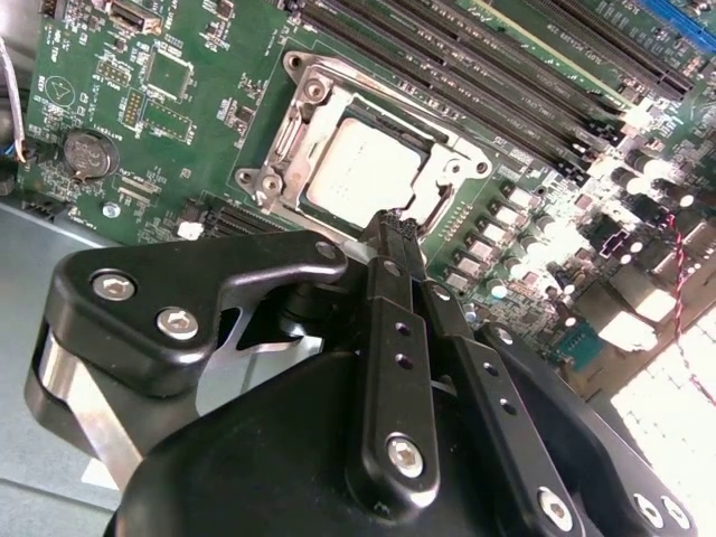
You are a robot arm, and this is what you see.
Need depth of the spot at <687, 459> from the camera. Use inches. Looks like 7.2in.
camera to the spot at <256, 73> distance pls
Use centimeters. Somewhere near 18.4cm.
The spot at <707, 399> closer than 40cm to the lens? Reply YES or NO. YES.
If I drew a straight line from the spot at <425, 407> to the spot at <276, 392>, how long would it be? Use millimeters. Roughly 25mm in a straight line.
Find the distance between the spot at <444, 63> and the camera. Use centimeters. The camera is 17.7cm from the spot at <444, 63>.
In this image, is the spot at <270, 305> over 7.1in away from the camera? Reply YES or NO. NO.
